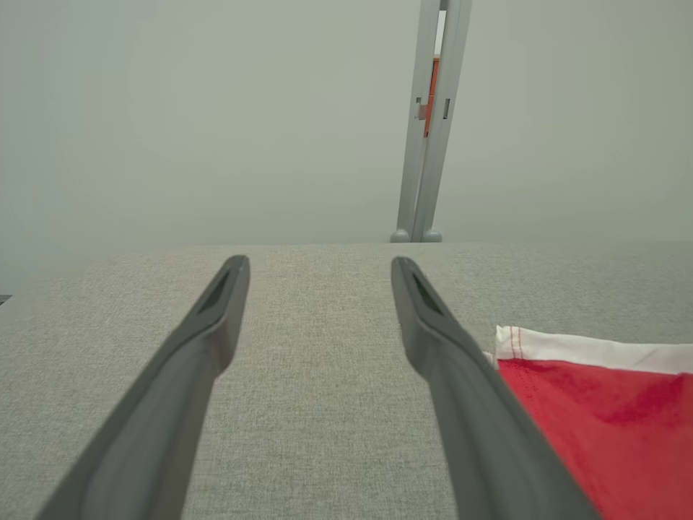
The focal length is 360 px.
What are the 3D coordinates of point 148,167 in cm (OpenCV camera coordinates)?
(-38.6, -18.2, 64.4)

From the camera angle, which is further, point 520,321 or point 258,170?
point 258,170

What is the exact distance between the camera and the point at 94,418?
217mm

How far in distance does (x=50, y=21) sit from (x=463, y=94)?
712mm

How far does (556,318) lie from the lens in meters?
0.321

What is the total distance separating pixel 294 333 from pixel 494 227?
0.620 metres

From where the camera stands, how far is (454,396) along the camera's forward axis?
73mm

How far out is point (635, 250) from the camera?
0.459 metres

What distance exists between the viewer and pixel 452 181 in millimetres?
719

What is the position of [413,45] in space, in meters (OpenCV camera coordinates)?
(0.112, -0.357, 0.585)

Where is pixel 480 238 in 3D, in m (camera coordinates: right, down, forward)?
(0.287, -0.047, 0.792)

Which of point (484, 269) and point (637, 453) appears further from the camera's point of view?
point (484, 269)

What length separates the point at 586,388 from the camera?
0.243m

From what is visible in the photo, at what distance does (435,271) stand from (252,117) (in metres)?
0.445

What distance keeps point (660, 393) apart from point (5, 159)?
98.6cm

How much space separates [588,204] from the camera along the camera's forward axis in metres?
0.769

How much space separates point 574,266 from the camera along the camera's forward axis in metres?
0.408

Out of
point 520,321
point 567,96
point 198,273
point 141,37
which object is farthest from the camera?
point 567,96

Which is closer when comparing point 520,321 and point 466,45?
point 520,321

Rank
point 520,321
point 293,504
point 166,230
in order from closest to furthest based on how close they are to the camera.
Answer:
point 293,504 → point 520,321 → point 166,230

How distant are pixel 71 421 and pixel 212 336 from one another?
8.92 inches

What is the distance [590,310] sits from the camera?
0.334 meters

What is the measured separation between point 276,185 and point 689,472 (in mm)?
644
